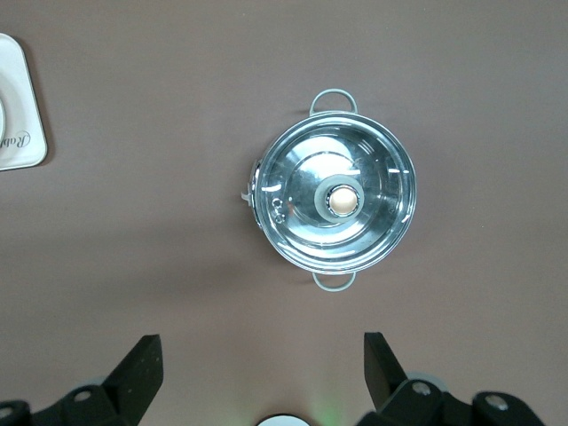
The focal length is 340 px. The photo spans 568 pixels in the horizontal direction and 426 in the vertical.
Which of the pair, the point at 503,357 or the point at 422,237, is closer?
the point at 422,237

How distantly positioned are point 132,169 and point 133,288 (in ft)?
0.741

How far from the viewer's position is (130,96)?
0.598 metres

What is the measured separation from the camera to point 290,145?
52.2 centimetres

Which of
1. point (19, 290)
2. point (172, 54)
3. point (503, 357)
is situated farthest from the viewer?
point (503, 357)

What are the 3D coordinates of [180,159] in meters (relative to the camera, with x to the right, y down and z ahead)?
(-0.190, -0.099, 0.618)

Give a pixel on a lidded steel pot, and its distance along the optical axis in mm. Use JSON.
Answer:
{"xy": [336, 200], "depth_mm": 457}

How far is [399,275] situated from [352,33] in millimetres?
453

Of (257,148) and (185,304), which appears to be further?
(185,304)

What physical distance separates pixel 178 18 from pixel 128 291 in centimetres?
50.2

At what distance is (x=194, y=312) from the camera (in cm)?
66.5

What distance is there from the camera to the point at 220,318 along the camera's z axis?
66.9 centimetres

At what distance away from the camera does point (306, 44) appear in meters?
0.594

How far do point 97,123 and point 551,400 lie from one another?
1060 mm

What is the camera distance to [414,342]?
691 millimetres

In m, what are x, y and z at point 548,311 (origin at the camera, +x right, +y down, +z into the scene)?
(0.534, 0.198, 0.691)

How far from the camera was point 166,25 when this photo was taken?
581 mm

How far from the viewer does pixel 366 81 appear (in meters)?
0.608
